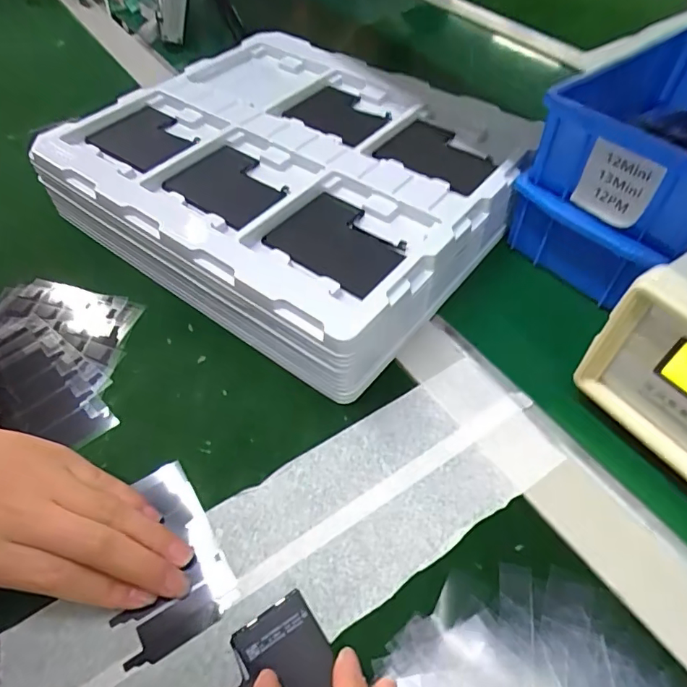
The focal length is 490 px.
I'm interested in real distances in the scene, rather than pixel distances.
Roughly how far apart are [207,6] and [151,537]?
0.736m

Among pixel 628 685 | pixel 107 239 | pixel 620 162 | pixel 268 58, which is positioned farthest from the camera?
pixel 268 58

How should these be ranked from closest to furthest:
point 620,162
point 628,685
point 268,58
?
point 628,685 → point 620,162 → point 268,58

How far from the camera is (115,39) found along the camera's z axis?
2.184 ft

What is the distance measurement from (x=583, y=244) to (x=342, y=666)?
295 mm

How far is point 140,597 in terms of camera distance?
237 mm

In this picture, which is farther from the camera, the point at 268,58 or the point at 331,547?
the point at 268,58

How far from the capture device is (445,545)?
25.9 centimetres

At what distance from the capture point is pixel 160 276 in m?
0.370

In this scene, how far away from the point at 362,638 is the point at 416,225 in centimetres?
24.7

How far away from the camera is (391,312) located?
29.3 centimetres

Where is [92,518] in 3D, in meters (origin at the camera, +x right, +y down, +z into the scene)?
(-0.124, 0.086, 0.241)

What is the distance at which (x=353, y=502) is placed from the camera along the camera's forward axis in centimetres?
27.4

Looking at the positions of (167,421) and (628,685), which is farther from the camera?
(167,421)

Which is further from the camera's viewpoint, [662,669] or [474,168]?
[474,168]

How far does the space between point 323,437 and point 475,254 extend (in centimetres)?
17.8

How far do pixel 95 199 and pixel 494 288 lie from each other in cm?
32.9

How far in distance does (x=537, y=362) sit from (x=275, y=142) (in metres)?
0.291

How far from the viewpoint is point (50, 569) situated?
228 millimetres

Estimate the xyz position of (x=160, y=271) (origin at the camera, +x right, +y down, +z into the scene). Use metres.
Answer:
(-0.135, -0.053, 0.362)

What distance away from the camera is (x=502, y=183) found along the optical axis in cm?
35.0

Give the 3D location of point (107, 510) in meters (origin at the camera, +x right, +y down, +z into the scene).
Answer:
(-0.119, 0.084, 0.247)

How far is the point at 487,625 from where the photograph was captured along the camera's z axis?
0.772 ft
